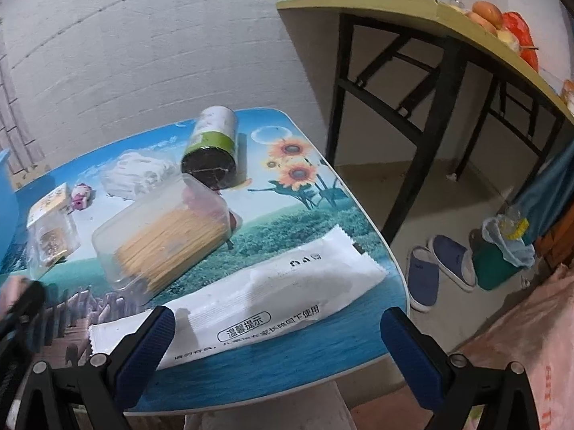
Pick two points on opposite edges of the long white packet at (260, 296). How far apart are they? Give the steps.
Physical size ≈ 4.2 cm
Edges: (247, 267), (278, 335)
Apparent size = √((278 - 247)² + (335 - 267)²) = 75 px
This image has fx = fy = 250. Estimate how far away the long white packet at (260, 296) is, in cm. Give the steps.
Depth = focal length · physical size / apparent size = 250 · 4.2 / 75 = 14.0 cm
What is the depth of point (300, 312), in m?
0.129
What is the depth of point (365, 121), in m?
0.851
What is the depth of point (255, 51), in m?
0.574
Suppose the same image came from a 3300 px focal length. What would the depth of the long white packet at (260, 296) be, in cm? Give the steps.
Depth = focal length · physical size / apparent size = 3300 · 4.2 / 75 = 184.8 cm
